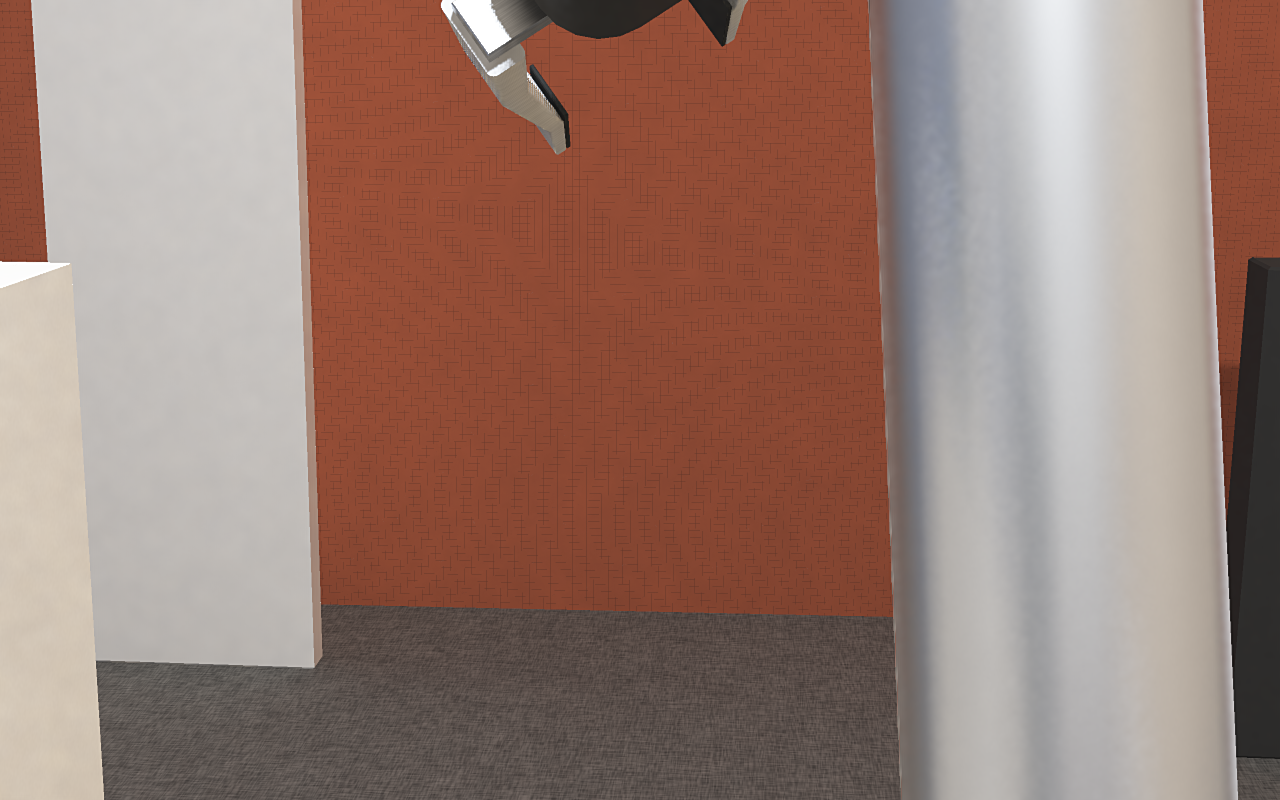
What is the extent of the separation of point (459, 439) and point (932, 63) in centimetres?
278.1

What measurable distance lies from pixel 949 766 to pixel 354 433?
9.228ft

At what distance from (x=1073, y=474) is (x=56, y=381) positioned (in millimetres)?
159

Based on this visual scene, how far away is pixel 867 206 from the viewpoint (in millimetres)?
2908

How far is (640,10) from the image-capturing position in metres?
0.461

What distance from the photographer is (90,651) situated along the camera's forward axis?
11.86 inches

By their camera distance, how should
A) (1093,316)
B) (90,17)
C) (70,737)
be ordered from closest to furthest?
(1093,316) < (70,737) < (90,17)

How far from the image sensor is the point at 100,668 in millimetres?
2790

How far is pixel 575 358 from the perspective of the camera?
2984mm

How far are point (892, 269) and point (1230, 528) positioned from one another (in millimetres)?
2367

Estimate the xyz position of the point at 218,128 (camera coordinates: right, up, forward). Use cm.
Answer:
(-62.0, 40.0, 261.8)

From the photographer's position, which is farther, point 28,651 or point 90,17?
point 90,17

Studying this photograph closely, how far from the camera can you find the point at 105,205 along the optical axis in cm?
265.5

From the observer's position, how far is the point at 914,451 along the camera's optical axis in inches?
10.69

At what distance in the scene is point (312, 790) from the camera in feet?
7.751

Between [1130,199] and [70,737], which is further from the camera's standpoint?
[70,737]

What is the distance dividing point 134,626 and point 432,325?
68.2cm

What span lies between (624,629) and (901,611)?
2.731 metres

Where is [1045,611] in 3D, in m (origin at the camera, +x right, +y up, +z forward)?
(0.059, -0.031, 0.258)

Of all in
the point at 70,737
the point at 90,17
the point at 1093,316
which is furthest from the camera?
the point at 90,17

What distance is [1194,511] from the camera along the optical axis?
10.34 inches

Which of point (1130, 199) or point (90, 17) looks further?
point (90, 17)

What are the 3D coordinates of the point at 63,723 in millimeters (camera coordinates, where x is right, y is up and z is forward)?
(-94, -53, 291)
